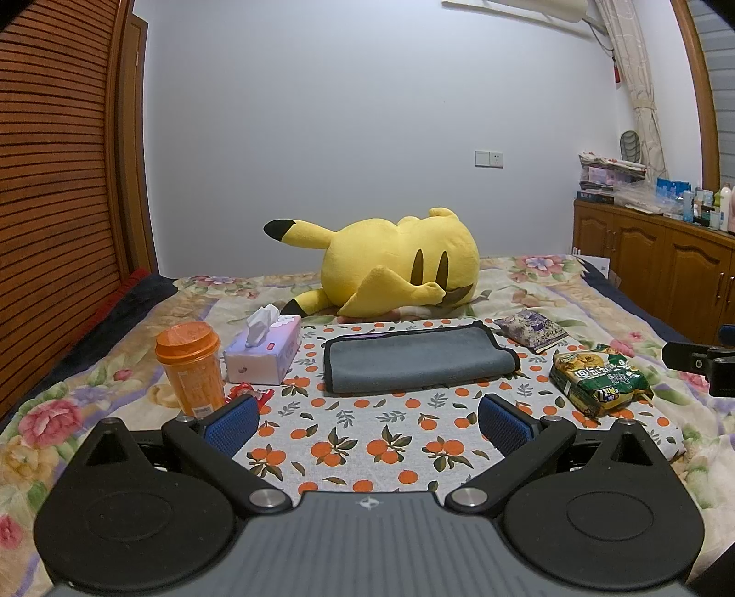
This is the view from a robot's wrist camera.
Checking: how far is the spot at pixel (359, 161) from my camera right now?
1683 millimeters
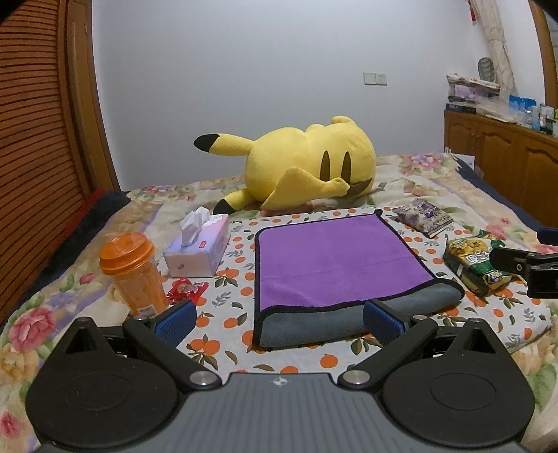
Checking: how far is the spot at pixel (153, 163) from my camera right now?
1694 millimeters
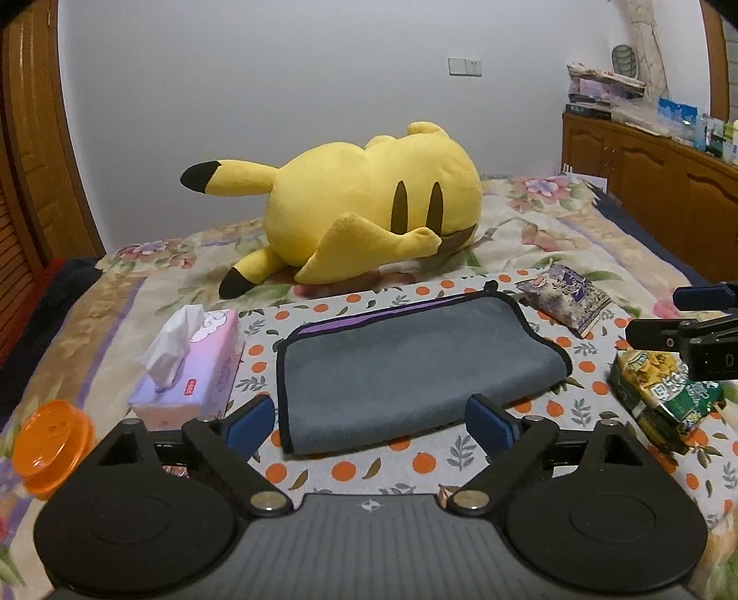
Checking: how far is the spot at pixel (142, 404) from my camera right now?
279 millimeters
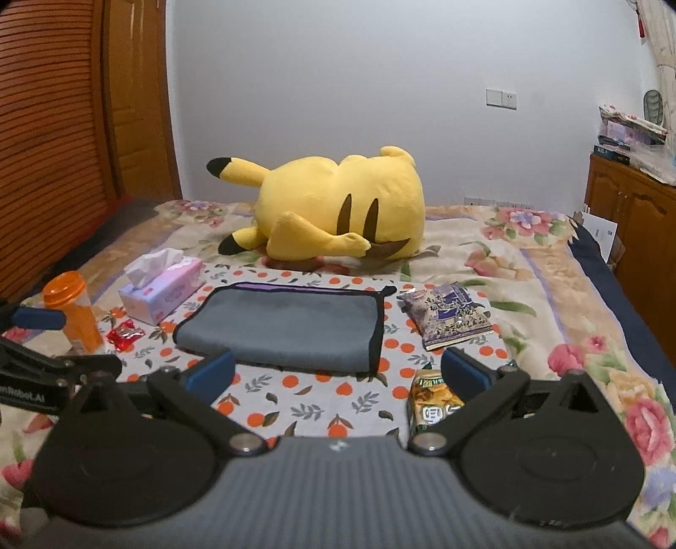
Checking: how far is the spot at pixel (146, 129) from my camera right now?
1474 millimeters
